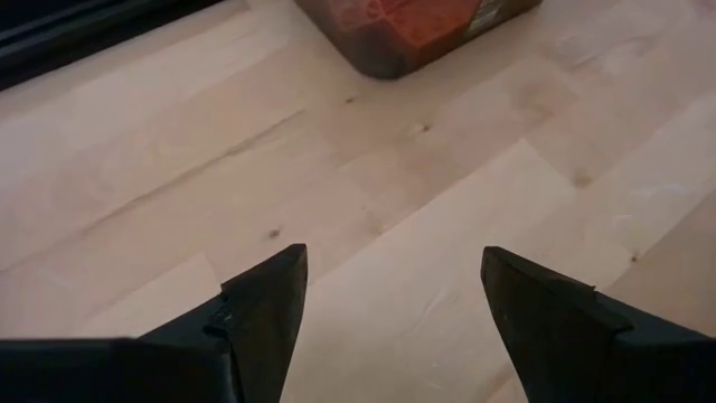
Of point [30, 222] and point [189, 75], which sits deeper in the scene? I think point [189, 75].
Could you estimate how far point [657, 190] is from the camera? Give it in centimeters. About 22.2 centimetres.
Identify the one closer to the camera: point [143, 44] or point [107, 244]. Should be point [107, 244].
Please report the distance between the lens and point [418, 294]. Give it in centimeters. 19.1 centimetres or so.
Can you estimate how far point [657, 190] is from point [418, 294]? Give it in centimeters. Roughly 16.6 centimetres in a straight line.
